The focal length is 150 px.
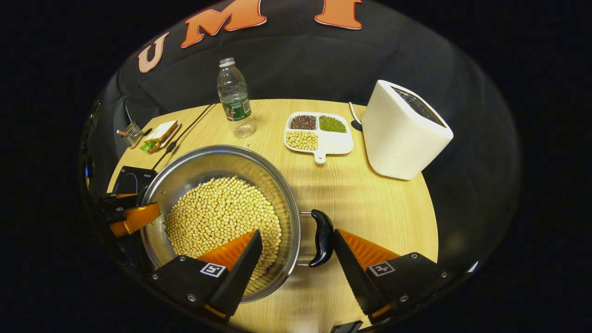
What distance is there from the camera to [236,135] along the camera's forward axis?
35.1 centimetres

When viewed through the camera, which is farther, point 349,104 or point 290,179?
point 349,104

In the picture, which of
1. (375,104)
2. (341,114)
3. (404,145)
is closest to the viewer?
(404,145)

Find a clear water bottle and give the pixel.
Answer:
(235, 99)

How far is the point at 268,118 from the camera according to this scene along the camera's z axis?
407 millimetres

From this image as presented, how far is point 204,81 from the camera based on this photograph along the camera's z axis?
16.73 inches

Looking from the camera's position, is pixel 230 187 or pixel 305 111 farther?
pixel 305 111

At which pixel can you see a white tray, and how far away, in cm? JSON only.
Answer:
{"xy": [319, 134], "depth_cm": 34.2}

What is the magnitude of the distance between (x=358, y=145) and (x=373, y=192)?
0.467 ft

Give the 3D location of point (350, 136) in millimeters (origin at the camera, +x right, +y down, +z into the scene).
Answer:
(141, -123, 342)

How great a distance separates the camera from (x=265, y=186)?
23.7 centimetres

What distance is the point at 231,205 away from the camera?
9.60 inches

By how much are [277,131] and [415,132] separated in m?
0.310

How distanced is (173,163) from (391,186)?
0.428 meters

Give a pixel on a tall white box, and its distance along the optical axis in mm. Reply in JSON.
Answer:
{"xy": [402, 132], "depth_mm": 186}

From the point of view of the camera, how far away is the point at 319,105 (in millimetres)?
452

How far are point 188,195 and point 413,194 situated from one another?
473 millimetres

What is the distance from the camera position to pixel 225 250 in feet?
0.340

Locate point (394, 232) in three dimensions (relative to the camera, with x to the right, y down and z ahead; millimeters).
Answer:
(187, 109, 222)

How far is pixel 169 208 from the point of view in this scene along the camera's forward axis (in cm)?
21.9
